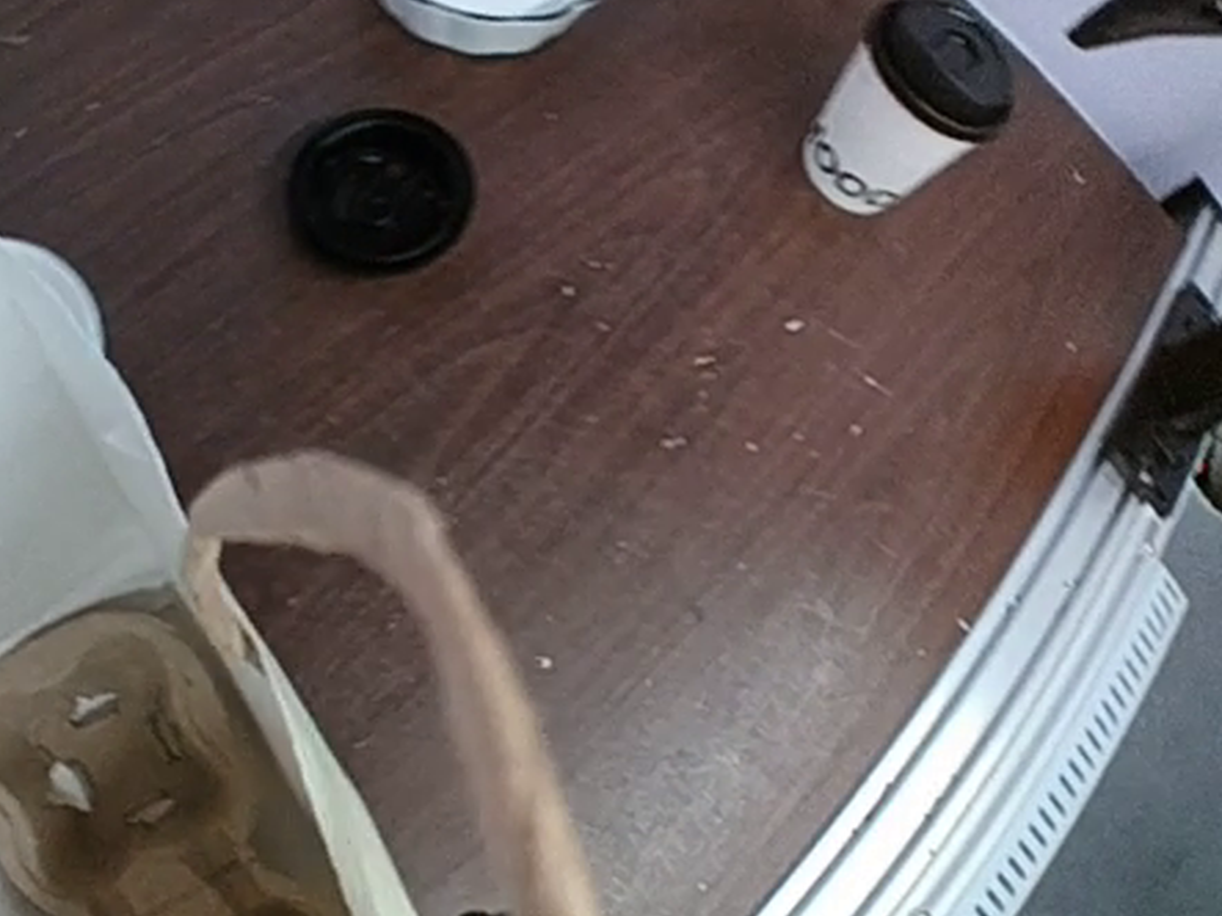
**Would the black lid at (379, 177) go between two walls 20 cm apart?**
yep

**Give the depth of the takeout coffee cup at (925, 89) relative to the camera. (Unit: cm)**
39.3

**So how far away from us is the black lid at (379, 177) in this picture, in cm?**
44.4

